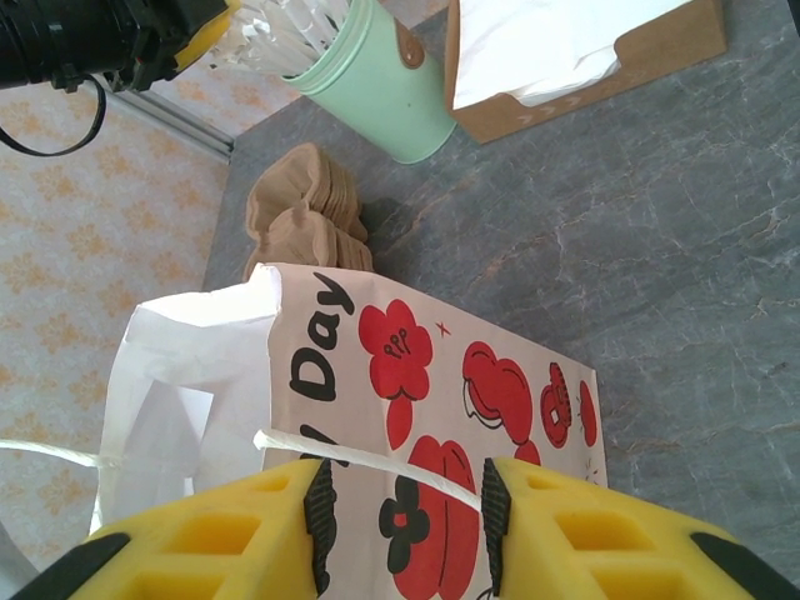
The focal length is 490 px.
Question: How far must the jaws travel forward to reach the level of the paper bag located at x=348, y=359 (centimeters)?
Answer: Roughly 7.1 centimeters.

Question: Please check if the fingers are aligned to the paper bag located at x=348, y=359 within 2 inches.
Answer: Yep

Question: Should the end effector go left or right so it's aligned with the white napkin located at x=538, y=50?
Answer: Right.

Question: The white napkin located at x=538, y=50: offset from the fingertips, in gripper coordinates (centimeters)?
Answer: 10.8 centimeters to the right, then 7.9 centimeters up, then 37.6 centimeters forward.

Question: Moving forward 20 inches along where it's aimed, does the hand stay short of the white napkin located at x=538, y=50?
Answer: Nope

